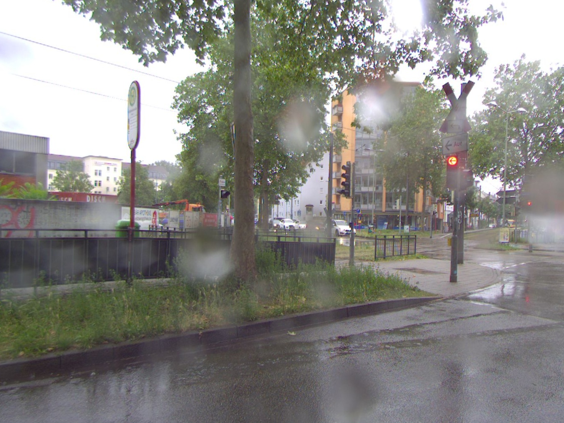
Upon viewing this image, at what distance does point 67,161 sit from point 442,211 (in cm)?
5592

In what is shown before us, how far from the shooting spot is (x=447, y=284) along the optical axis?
31.5 ft

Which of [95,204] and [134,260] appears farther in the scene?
[95,204]

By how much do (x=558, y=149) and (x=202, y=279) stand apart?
41.0m

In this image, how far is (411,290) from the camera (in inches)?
329

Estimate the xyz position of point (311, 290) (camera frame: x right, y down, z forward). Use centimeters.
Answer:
(53, 134, 730)

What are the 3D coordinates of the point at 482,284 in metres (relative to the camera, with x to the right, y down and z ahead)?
(4.83, 1.69, 9.76)

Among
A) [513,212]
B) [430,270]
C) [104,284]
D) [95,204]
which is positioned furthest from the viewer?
[513,212]

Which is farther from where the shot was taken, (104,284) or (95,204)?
(95,204)

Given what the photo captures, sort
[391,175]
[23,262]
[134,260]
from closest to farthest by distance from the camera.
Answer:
[23,262], [134,260], [391,175]

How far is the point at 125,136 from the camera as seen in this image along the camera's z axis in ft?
25.1

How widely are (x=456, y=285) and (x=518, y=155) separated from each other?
37.4m

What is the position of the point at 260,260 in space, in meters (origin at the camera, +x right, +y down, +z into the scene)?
(-0.39, 0.85, 7.52)

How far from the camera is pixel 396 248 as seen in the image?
67.4 feet

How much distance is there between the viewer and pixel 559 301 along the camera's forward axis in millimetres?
7554

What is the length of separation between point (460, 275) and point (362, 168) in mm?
57018

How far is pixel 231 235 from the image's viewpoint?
7.03 metres

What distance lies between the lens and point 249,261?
704 cm

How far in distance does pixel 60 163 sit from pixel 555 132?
5695 centimetres

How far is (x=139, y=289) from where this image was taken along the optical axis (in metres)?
6.75

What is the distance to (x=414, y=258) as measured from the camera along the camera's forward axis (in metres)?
15.6

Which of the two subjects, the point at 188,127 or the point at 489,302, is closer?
the point at 489,302

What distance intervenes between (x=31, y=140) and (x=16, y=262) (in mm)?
17252
